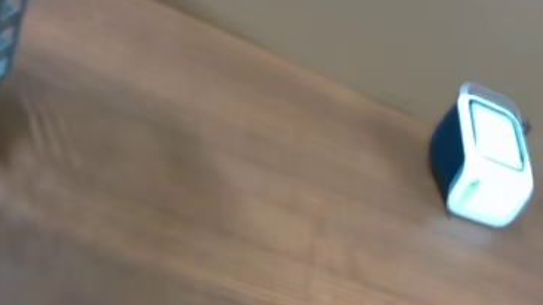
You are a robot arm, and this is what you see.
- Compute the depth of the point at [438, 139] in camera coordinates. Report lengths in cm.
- 54.7 cm
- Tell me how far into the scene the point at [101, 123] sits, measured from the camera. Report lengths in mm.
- 386 mm
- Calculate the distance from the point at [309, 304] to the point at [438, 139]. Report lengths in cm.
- 30.5 cm
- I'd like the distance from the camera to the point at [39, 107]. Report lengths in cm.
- 37.2 cm
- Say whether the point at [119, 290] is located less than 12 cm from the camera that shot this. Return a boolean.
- False
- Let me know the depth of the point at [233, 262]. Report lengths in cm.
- 32.5 cm
